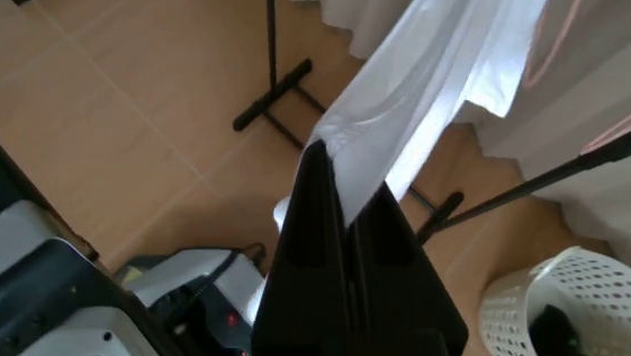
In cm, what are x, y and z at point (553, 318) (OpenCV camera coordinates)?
(75.9, 44.5, 117.9)

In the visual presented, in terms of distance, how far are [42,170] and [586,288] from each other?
71.08 inches

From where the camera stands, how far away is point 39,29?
140.9cm

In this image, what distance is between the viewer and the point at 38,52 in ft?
4.531

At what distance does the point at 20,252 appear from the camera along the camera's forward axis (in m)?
0.309

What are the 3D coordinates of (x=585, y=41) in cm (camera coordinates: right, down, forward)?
(61.5, -31.2, 82.6)

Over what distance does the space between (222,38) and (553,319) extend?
1.544m

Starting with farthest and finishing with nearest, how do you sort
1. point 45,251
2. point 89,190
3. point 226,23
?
point 226,23, point 89,190, point 45,251

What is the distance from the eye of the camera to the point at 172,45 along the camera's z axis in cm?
142.7

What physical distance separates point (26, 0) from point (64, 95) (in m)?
0.489

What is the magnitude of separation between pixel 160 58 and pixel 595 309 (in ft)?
5.621

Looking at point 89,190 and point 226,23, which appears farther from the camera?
point 226,23

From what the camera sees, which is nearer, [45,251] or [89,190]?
[45,251]

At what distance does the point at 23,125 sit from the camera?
1.293m

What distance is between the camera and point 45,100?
132.6 centimetres

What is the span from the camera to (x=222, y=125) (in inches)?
52.78

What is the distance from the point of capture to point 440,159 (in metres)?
1.347

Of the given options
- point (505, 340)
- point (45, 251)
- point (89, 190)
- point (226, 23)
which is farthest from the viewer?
point (226, 23)

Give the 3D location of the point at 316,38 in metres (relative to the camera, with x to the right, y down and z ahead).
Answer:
(0.005, -0.567, 1.469)

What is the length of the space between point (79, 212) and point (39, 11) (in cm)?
88.7

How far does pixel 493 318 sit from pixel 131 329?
1035 millimetres

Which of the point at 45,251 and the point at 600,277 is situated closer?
the point at 45,251

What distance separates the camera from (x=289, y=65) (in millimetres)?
1428
